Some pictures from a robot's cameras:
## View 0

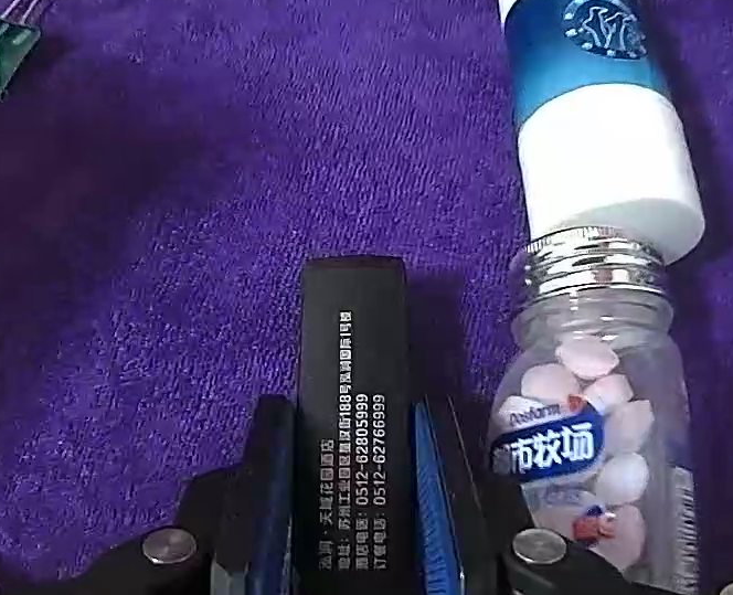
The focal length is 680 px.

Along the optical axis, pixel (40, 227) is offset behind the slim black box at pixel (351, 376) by 0.038 meters.
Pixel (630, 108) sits 0.120 meters from the camera.
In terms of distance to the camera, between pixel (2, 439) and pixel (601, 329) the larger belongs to pixel (2, 439).
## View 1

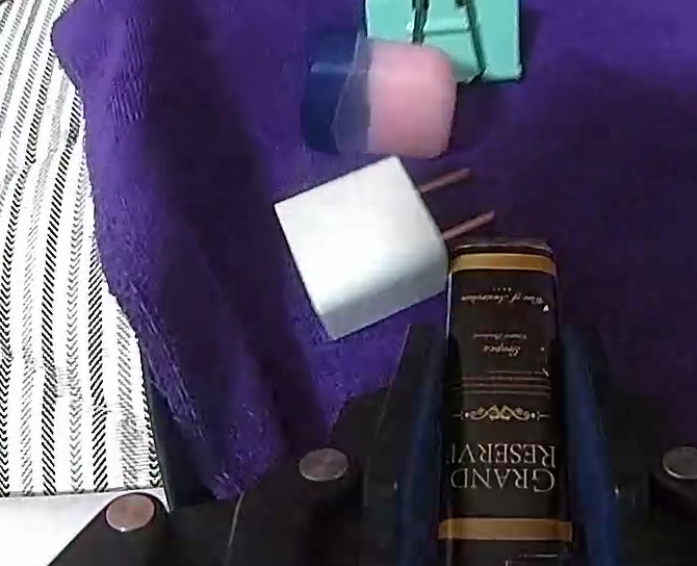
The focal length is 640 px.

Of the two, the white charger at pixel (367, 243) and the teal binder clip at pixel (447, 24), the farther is the teal binder clip.
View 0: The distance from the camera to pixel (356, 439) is 0.118 meters.
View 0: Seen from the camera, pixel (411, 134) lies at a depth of 0.163 meters.
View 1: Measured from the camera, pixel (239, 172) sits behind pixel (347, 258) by 0.036 meters.
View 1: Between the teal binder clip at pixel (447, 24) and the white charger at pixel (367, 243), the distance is 0.071 meters.
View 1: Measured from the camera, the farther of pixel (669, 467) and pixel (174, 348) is pixel (174, 348).
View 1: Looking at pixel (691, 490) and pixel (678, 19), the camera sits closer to pixel (691, 490).
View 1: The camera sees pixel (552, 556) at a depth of 0.101 meters.
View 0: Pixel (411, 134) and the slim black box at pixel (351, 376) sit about 0.069 meters from each other.
